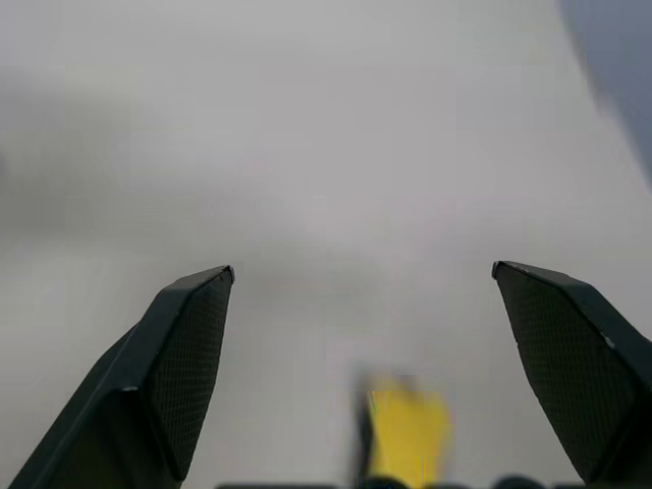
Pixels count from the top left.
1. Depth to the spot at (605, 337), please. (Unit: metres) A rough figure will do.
0.06 m.
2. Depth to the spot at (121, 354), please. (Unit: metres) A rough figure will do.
0.06 m.
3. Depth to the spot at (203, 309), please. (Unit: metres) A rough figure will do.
0.08 m.
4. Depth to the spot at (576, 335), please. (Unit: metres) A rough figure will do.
0.07 m.
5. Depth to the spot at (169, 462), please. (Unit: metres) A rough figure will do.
0.07 m.
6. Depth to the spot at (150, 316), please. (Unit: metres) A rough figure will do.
0.07 m.
